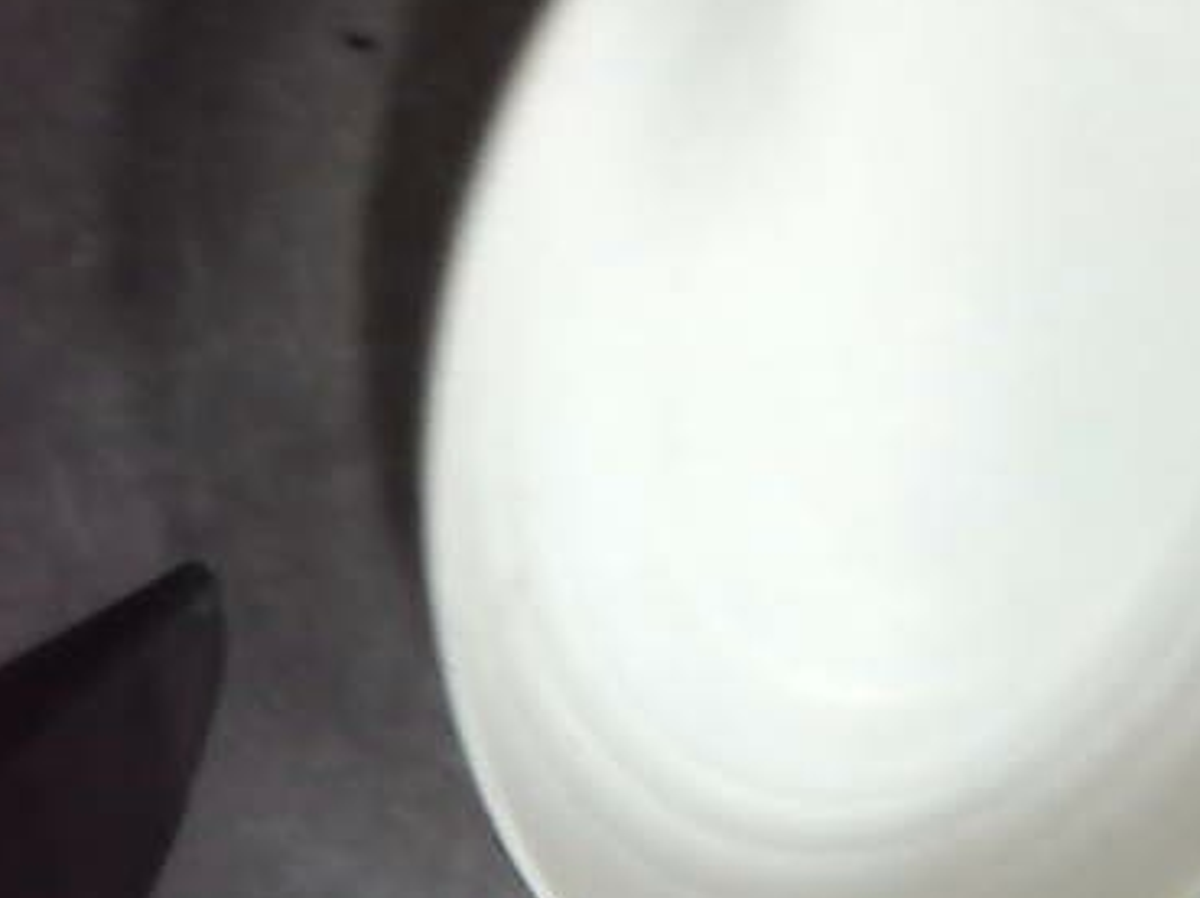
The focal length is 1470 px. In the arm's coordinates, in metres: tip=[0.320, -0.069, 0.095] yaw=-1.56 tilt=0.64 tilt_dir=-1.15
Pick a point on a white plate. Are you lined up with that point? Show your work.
White plate: at (960, 320)
Where the gripper would land, going straight down: (484, 443)
Gap right in the image: about 0.087 m
Gap up in the image: about 0.004 m
Image right, in the arm's axes = (cos(yaw), sin(yaw)) = (cos(-1.56), sin(-1.56)) = (0.011, -1.000)
Image up, in the arm's axes = (-sin(yaw), cos(yaw)) = (1.000, 0.011)
Move = gap right * image right + gap up * image up = 0.087 * (0.011, -1.000) + 0.004 * (1.000, 0.011) = (0.005, -0.087) m
Goal = tip + move = (0.320, -0.069) + (0.005, -0.087) = (0.325, -0.156) m
Length of the move = sqrt(0.005^2 + (-0.087)^2) = 0.087 m
Lined up (within 0.02 m)? 0.087 >= 0.02, so no
